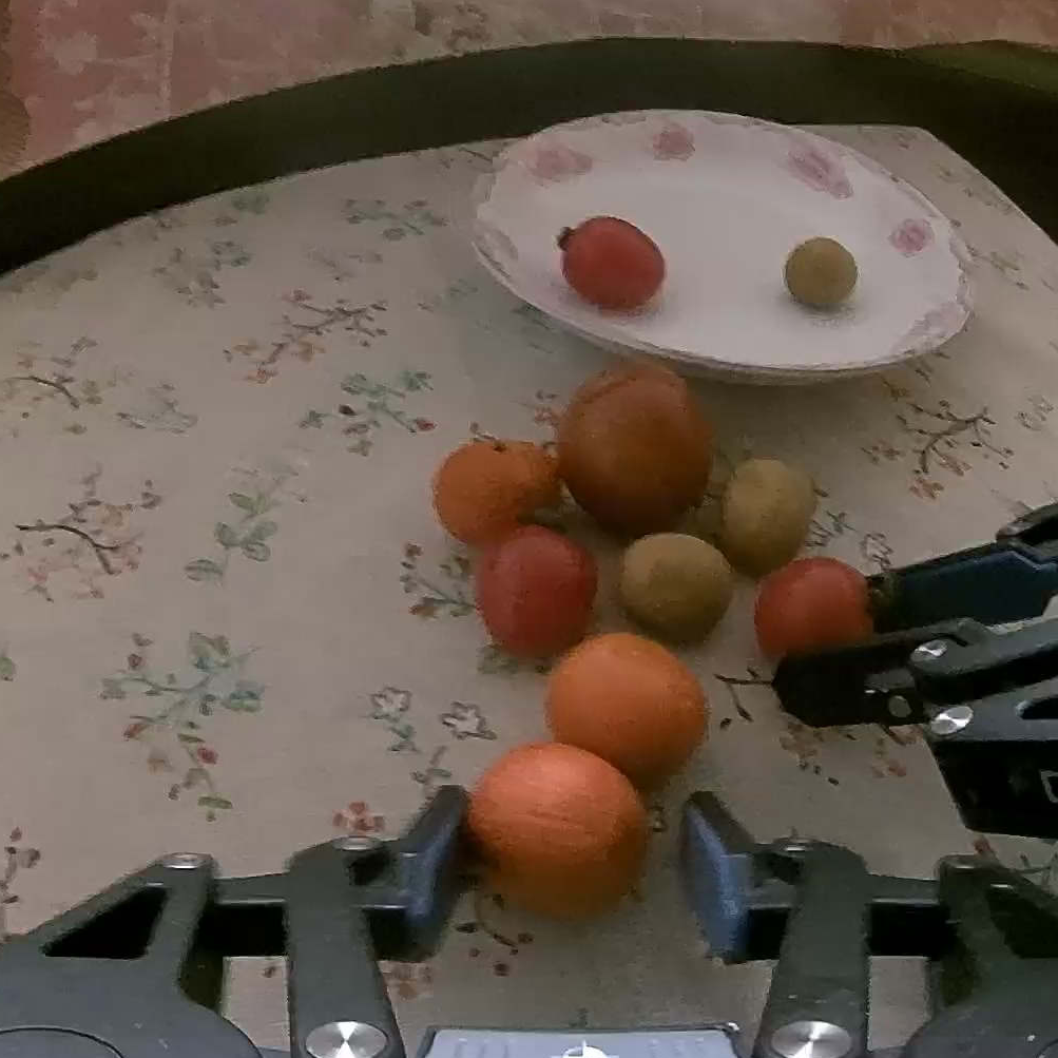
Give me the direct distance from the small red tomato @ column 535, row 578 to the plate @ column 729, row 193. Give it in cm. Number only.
22.3
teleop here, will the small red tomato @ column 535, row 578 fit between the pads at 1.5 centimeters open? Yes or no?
No
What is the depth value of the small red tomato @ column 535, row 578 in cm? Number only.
18.0
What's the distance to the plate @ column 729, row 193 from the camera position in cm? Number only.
29.8
